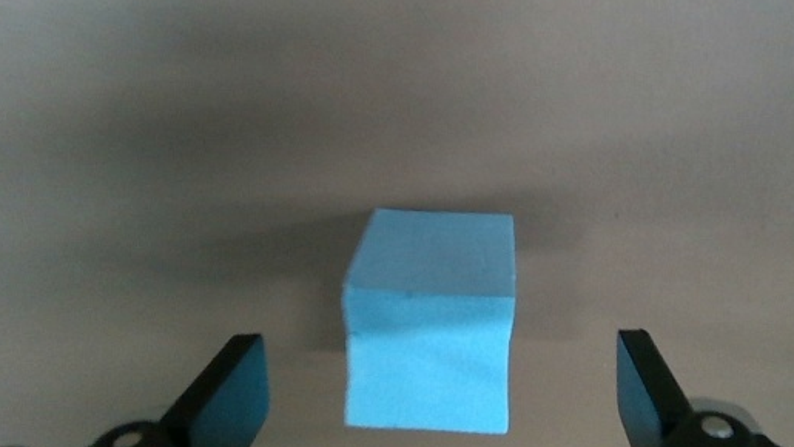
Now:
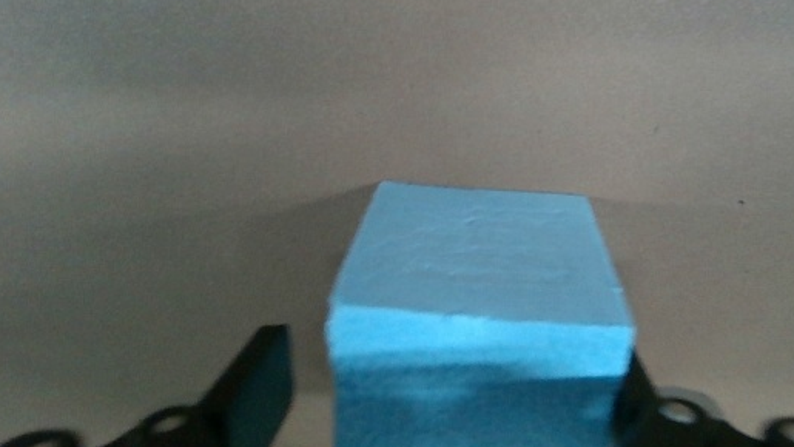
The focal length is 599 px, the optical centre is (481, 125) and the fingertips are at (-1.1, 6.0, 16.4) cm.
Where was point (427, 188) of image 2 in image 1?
[406, 213]
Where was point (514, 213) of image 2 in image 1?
[461, 228]
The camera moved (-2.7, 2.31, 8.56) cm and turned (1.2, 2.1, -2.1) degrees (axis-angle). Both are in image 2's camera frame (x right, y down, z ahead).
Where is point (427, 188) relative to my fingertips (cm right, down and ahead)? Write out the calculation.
Same point in image 1: (406, 213)
Lens distortion: small
Corrected for the turn = (406, 213) rotated by (-1.2, -2.1, 2.1) degrees = (380, 223)
Shift in x = 380 - 427 = -47 px
Pixels from centre = 380 - 481 = -101 px
Depth = (focal length · move right - pixels from centre · move ahead) / shift = (599 · (-2.7) - (-101) · 8.56) / (-47) = (-1617.3 - (-864.56)) / (-47) = -752.74 / (-47) = 16.0 cm
Right of the camera = (x - centre x) · depth / focal length = (427 - 481) · 16.0 / 599 = -1.4 cm
Down from the camera = (y - centre y) · depth / focal length = (188 - 125) · 16.0 / 599 = 1.7 cm
From the fingertips = (right, down, depth) - fingertips = (-1.4, 1.7, 16.0) - (-1.1, 6.0, 16.4) = (-0.3, -4.3, -0.4) cm
Would the fingertips close on that exact spot? no
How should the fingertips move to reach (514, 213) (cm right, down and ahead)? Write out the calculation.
Same point in image 1: (461, 228)
Lens distortion: small
Corrected for the turn = (461, 228) rotated by (-1.2, -2.1, 2.1) degrees = (435, 240)
Shift in x = 435 - 514 = -79 px
Pixels from centre = 435 - 481 = -46 px
Depth = (focal length · move right - pixels from centre · move ahead) / shift = (599 · (-2.7) - (-46) · 8.56) / (-79) = (-1617.3 - (-393.76)) / (-79) = -1223.54 / (-79) = 15.5 cm
Right of the camera = (x - centre x) · depth / focal length = (514 - 481) · 15.5 / 599 = 0.9 cm
Down from the camera = (y - centre y) · depth / focal length = (213 - 125) · 15.5 / 599 = 2.3 cm
From the fingertips = (right, down, depth) - fingertips = (0.9, 2.3, 15.5) - (-1.1, 6.0, 16.4) = (2.0, -3.7, -0.9) cm
Would the fingertips close on that exact spot? no
